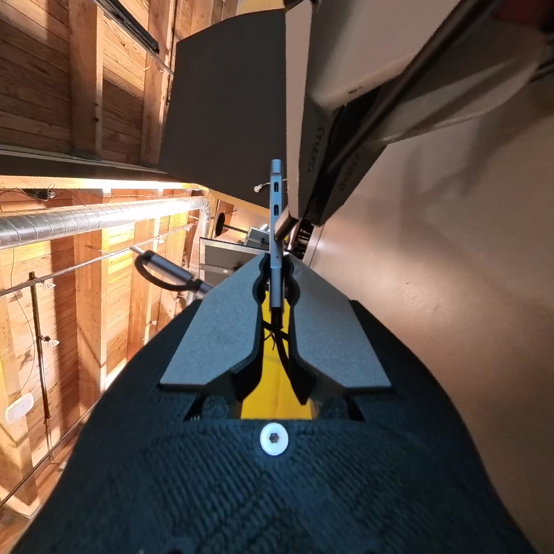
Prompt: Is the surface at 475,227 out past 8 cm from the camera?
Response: yes

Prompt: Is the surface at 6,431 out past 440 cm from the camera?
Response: no

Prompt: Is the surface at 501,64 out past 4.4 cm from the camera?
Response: yes

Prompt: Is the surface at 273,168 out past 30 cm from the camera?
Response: no

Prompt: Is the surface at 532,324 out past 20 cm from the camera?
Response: no

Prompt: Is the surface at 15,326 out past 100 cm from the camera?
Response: yes

